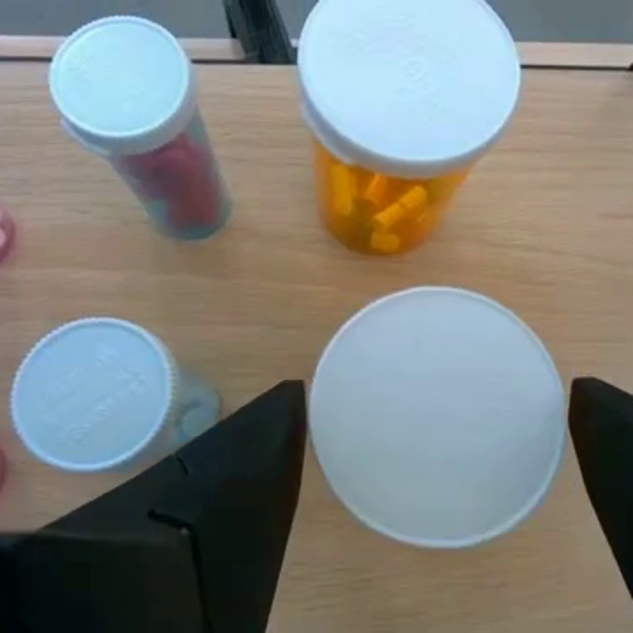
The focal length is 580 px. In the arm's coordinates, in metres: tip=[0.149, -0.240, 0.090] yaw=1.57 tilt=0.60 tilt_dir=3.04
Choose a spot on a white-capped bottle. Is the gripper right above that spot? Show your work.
White-capped bottle: at (436, 417)
Where the gripper would land: (454, 413)
Error right in the picture ≈ -0.005 m
Error up in the picture ≈ -0.002 m
Picture right, in the arm's axes = (cos(yaw), sin(yaw)) = (cos(1.57), sin(1.57)) = (0.001, 1.000)
Picture up, in the arm's axes = (-sin(yaw), cos(yaw)) = (-1.000, 0.001)
Move = error right × picture right + error up × picture up = -0.005 × (0.001, 1.000) + (-0.002) × (-1.000, 0.001) = (0.002, -0.005) m
New position = tip + move = (0.149, -0.240) + (0.002, -0.005) = (0.151, -0.245) m
Length of the move = √(0.002² + (-0.005)²) = 0.005 m
Lined up (within 0.02 m)? 0.005 < 0.02, so yes
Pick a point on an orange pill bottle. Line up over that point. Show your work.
Orange pill bottle: at (405, 130)
Where the gripper would land: (454, 413)
Error right in the picture ≈ -0.010 m
Error up in the picture ≈ 0.053 m
Picture right, in the arm's axes = (cos(yaw), sin(yaw)) = (cos(1.57), sin(1.57)) = (0.001, 1.000)
Picture up, in the arm's axes = (-sin(yaw), cos(yaw)) = (-1.000, 0.001)
Move = error right × picture right + error up × picture up = -0.010 × (0.001, 1.000) + 0.053 × (-1.000, 0.001) = (-0.053, -0.010) m
New position = tip + move = (0.149, -0.240) + (-0.053, -0.010) = (0.096, -0.250) m
Length of the move = √((-0.053)² + (-0.010)²) = 0.054 m
Already lined up (within 0.02 m)? 0.054 ≥ 0.02, so no
